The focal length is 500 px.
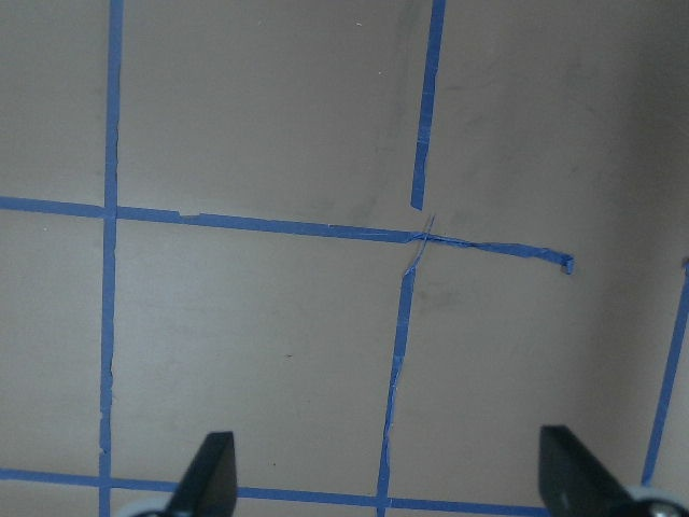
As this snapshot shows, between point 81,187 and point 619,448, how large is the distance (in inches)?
20.06

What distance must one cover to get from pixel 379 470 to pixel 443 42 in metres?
0.36

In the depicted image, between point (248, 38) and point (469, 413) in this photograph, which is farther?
point (469, 413)

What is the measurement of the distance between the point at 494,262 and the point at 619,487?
312 mm

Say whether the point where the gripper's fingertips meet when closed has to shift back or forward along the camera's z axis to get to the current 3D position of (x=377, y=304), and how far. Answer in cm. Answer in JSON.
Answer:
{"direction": "forward", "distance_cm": 25.7}

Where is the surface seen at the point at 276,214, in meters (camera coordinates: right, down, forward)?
(-0.056, -0.037, 0.404)

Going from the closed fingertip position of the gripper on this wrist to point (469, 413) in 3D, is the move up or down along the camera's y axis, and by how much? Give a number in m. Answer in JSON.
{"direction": "down", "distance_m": 0.075}

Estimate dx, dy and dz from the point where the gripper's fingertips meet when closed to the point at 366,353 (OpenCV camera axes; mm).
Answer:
(5, 21, 264)

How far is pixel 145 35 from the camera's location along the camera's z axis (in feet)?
1.24

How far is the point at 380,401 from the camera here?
0.43m

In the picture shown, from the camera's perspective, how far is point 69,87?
15.12 inches

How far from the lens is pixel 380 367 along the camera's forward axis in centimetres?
42.7

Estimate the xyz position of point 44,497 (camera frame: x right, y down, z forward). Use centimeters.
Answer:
(-26.7, 21.0, 44.0)

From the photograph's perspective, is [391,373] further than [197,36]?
Yes

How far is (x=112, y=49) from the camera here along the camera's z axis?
380 mm

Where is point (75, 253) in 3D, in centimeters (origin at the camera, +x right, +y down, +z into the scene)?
(-21.9, -0.6, 40.6)

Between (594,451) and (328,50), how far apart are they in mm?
411

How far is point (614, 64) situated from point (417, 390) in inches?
12.08

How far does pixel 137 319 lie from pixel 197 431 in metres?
0.11

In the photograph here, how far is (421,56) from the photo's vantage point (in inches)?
15.17

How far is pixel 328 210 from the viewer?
0.40 metres

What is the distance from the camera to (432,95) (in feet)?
1.28

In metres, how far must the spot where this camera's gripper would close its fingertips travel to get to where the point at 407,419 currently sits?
0.29

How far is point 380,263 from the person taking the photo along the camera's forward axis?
0.41m
